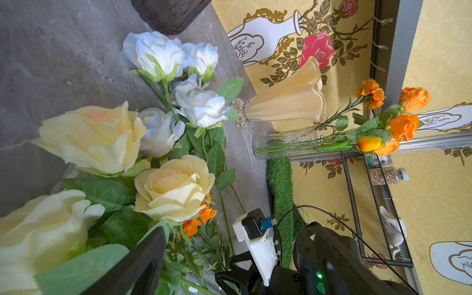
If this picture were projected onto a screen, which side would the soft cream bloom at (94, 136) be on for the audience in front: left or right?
left
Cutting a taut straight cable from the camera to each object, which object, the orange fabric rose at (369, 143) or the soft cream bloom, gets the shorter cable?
the soft cream bloom
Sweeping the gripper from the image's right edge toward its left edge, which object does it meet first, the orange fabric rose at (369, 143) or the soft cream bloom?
the orange fabric rose
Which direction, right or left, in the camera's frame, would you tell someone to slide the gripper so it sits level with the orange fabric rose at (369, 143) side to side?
right
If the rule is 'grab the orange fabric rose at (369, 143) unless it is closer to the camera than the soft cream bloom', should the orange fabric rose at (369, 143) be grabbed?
yes
